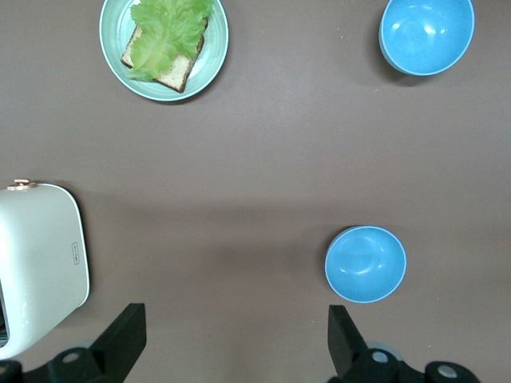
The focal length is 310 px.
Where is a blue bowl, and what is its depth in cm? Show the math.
Pixel: (366, 257)
Edge pixels: (325, 264), (406, 264)
Apparent size = 406 - 325 = 81 px
True size ~ 13.2 cm
Distance = focal length * true size / apparent size = 310 * 13.2 / 81 = 50.5 cm
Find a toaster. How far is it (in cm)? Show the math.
Pixel: (43, 255)
Edge pixels: (44, 183), (44, 335)
Apparent size = 335 - 183 = 152 px
True size ~ 23.6 cm
Distance = focal length * true size / apparent size = 310 * 23.6 / 152 = 48.1 cm
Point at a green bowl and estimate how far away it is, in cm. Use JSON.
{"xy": [116, 21], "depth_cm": 48.2}
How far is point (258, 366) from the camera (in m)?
0.60
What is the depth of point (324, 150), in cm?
52.5
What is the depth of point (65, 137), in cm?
52.4
